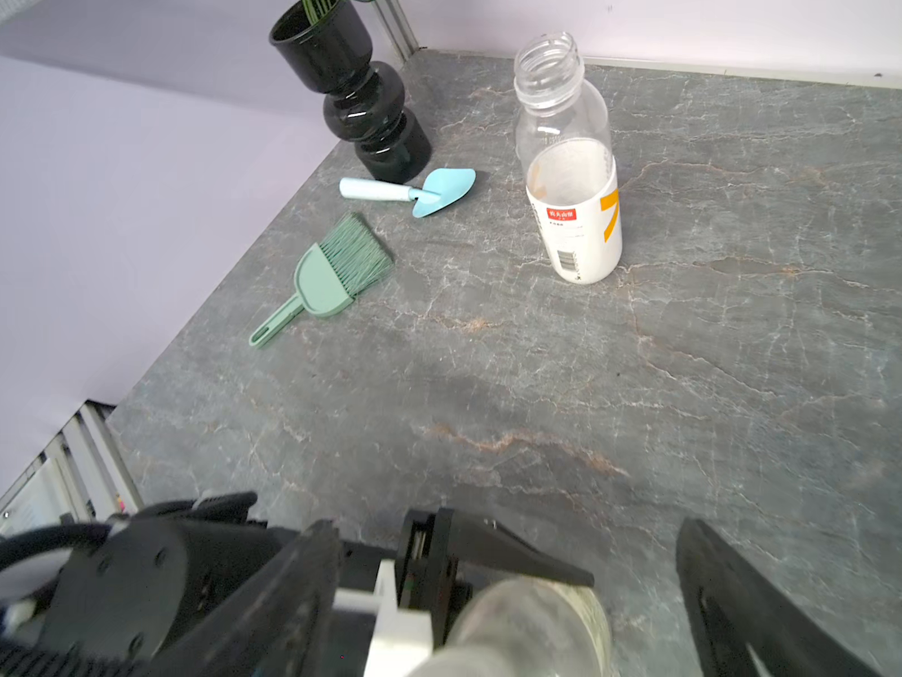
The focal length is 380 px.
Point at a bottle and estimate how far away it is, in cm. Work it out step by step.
Position in the image: (564, 132)
Edge pixels: (522, 165), (612, 152)
Size in pixels = sqrt((612 - 522)^2 + (165 - 152)^2) = 91 px
Real size ≈ 6.0 cm
Distance from the camera = focal length * real size / size in pixels = 380 * 6.0 / 91 = 25.1 cm
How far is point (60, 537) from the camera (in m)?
0.16
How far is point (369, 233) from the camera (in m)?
0.47
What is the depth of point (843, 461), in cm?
24.3
